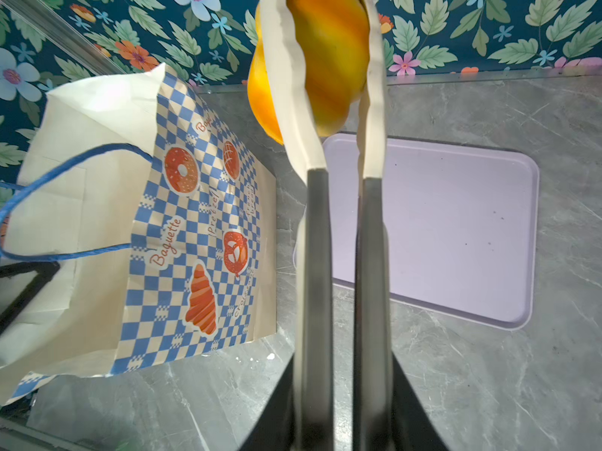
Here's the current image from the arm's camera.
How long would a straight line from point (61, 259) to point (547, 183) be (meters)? About 0.657 meters
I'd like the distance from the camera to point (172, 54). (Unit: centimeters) About 63.0 centimeters
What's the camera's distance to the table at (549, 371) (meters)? About 0.305 meters
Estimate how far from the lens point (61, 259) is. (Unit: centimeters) About 30.7 centimeters
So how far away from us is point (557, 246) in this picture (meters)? About 0.331 meters
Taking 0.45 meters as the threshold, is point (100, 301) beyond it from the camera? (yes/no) No
